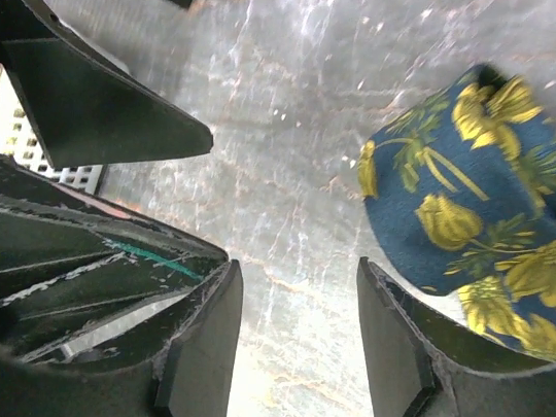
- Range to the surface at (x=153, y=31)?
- 38.0 cm.
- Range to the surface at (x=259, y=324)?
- 28.1 cm.
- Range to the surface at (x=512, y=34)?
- 19.5 cm.
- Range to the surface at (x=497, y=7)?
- 20.0 cm.
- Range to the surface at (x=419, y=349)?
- 7.5 cm.
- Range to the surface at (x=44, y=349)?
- 13.7 cm.
